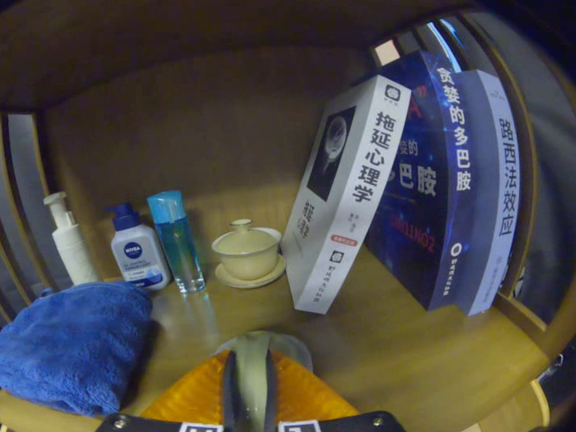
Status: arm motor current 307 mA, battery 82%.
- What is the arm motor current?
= The arm motor current is 307 mA.
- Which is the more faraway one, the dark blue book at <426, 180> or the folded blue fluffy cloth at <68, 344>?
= dark blue book
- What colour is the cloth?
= The cloth is blue.
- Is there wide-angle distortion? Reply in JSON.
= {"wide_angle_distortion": true}
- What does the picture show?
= A gripper with orange fingers reaches into a wooden shelf holding books, bottles, a lidded cup on a saucer and a folded cloth.
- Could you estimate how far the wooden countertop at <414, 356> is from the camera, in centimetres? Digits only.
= 16
